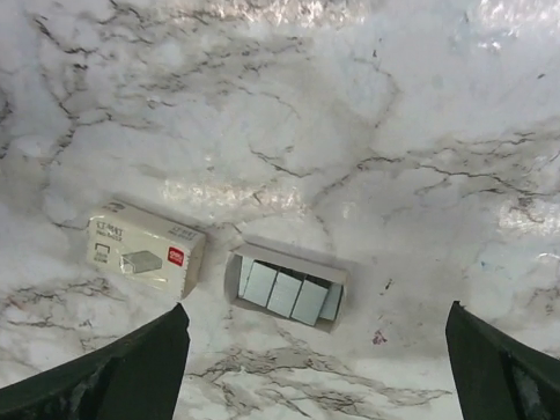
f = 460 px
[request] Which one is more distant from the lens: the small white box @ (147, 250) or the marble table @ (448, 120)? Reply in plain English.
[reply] Of the small white box @ (147, 250) and the marble table @ (448, 120), the more remote from the camera is the small white box.
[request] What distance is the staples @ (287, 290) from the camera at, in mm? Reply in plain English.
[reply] Along the camera's viewing axis, the staples @ (287, 290) is 217 mm out.
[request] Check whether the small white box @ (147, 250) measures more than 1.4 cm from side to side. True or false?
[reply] True.
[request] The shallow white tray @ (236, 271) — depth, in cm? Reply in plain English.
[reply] From the lens, the shallow white tray @ (236, 271) is about 21.7 cm away.
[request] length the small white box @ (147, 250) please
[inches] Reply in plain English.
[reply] Along its longest axis, the small white box @ (147, 250) measures 2.3 in.
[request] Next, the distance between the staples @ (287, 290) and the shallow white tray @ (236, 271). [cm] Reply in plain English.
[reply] The Euclidean distance from the staples @ (287, 290) to the shallow white tray @ (236, 271) measures 2.6 cm.
